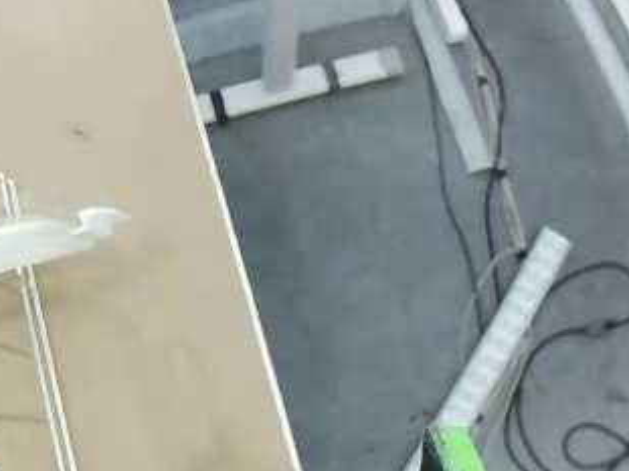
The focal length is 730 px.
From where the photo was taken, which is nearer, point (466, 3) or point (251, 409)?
point (251, 409)

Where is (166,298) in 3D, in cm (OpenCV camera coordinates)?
(-8.8, 3.7, 43.4)

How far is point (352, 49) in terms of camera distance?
1.59 m

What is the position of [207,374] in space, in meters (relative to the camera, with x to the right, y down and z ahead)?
(-0.062, 0.081, 0.421)

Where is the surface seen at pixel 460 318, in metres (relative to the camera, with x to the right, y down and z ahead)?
(0.281, 0.156, 1.390)

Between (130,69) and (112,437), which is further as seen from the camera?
(130,69)

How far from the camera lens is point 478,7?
1.64m

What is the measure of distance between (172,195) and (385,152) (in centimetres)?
107.1

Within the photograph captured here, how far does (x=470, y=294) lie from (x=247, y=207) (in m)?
0.46

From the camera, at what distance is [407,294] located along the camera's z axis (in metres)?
1.40

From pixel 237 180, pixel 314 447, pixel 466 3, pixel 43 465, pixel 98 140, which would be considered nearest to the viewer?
pixel 43 465

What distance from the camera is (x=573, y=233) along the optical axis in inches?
57.71

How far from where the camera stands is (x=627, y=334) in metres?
1.40

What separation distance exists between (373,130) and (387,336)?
429 mm

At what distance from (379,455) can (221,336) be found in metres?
0.94

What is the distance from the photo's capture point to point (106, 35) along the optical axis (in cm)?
49.6

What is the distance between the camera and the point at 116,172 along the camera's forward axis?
459mm

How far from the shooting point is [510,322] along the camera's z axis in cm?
139.4

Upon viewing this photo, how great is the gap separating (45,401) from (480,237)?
45.64 inches

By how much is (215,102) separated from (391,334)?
23.28 inches

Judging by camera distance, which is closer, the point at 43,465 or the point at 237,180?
the point at 43,465

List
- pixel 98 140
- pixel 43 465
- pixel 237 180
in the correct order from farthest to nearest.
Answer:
pixel 237 180, pixel 98 140, pixel 43 465

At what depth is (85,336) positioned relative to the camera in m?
0.42
